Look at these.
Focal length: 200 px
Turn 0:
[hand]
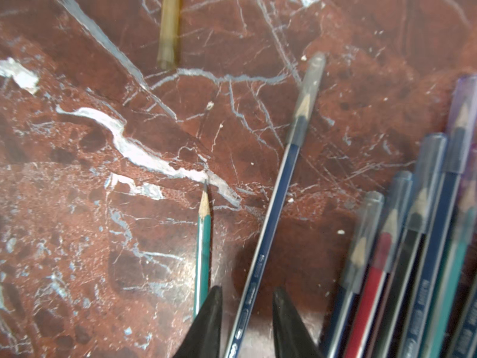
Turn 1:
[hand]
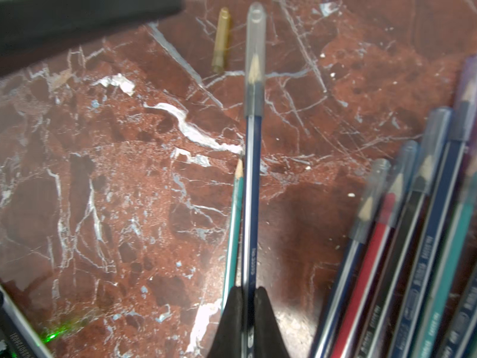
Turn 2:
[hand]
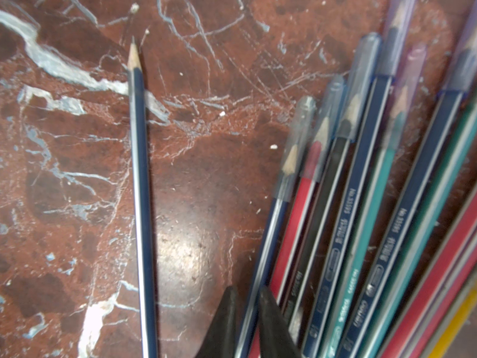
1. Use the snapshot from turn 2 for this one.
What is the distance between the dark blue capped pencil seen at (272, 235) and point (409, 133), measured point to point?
roughly 8.3 cm
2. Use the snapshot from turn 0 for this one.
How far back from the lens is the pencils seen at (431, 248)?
roughly 9.3 cm
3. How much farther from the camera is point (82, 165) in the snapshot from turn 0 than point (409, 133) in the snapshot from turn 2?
2.9 cm
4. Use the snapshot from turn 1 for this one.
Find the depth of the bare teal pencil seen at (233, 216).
roughly 14.4 cm
